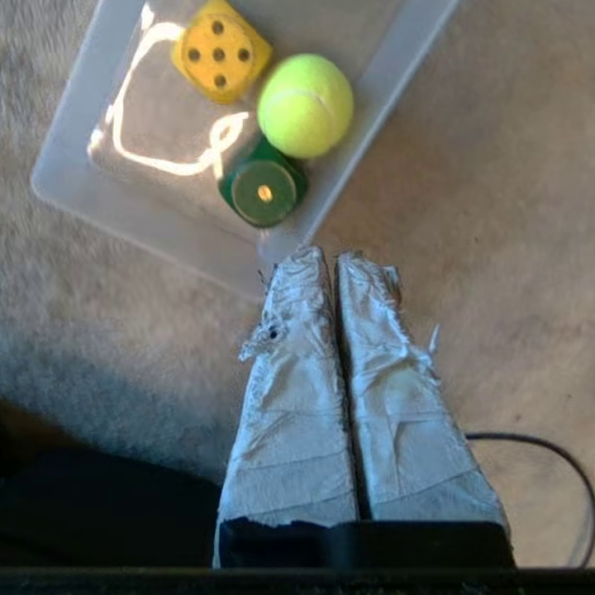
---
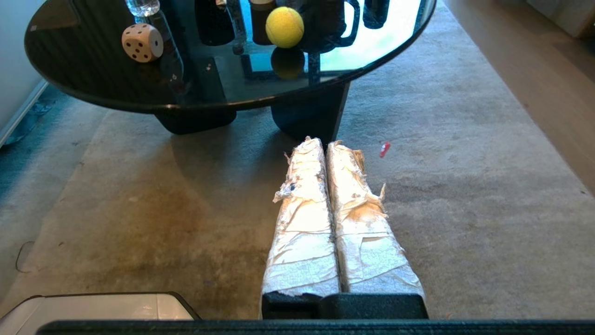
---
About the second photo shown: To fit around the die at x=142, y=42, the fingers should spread three inches.
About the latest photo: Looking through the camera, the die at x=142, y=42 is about twenty inches away.
